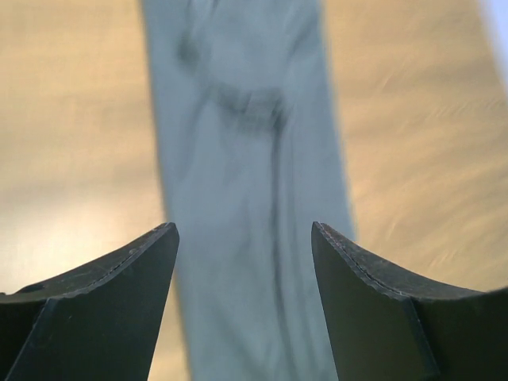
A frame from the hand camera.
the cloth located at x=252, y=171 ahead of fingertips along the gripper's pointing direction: 6.1 in
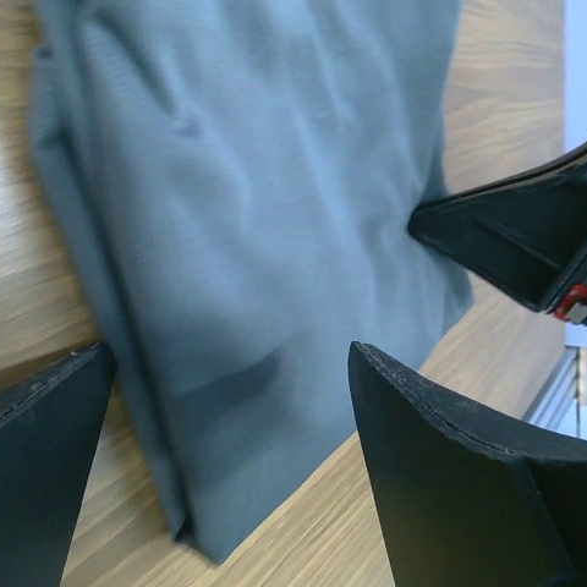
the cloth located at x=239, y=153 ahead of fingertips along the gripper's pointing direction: 2.4 in
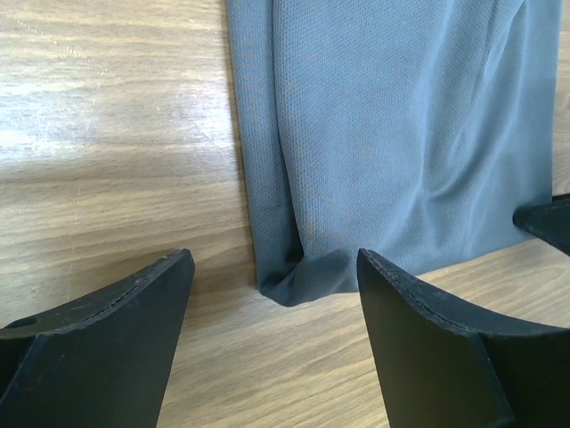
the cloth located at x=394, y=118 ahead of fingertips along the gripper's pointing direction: 3.0 in
